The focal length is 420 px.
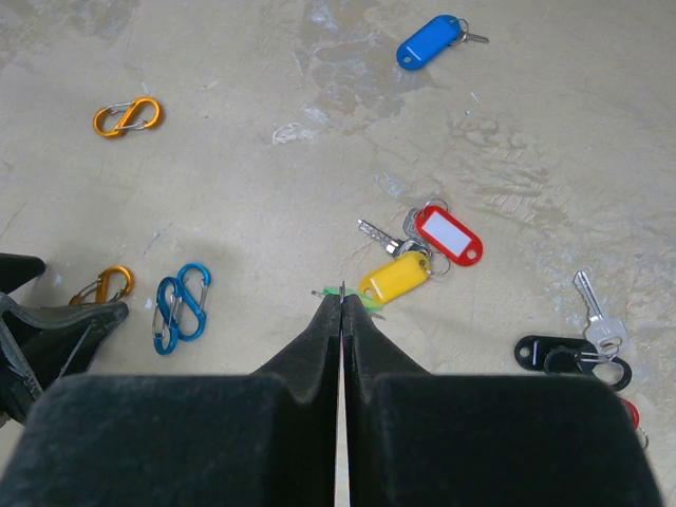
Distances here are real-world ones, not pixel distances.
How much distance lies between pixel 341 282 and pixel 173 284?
11.2cm

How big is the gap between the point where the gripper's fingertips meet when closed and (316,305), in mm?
126

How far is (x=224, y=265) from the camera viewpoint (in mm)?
282

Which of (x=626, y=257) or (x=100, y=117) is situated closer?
(x=626, y=257)

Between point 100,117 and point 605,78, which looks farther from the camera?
point 100,117

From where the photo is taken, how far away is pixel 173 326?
0.28 meters

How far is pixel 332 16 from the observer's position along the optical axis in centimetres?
29.3

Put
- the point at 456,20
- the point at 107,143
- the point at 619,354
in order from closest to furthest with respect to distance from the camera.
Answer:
the point at 619,354, the point at 456,20, the point at 107,143

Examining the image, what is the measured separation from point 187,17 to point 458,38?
19.8cm

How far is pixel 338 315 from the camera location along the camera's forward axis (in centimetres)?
12.0

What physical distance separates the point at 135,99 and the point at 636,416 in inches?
15.38

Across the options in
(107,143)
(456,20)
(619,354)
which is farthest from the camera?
(107,143)

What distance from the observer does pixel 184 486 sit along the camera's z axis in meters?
0.03

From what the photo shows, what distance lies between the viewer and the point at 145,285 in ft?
0.94

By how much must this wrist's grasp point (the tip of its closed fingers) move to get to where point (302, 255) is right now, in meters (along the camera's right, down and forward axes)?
(-0.027, -0.018, 0.128)

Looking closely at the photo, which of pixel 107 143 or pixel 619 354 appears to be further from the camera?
pixel 107 143

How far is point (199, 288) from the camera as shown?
0.28 meters

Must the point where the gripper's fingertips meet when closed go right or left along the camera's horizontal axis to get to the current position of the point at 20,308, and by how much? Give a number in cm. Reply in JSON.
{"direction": "left", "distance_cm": 14.2}

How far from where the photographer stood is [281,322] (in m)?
0.28

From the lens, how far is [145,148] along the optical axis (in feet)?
0.97

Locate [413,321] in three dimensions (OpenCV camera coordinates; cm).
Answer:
(4.4, 4.0, 26.7)

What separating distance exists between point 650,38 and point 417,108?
0.16m

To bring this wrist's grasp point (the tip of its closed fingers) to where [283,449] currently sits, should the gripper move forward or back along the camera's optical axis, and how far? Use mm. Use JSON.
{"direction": "back", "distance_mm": 110}

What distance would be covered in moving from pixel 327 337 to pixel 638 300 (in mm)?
241

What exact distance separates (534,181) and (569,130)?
0.135 feet

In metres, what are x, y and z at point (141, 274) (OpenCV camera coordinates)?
(-0.142, 0.010, 0.287)

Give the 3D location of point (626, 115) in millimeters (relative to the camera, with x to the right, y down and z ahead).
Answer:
(184, -93, 267)
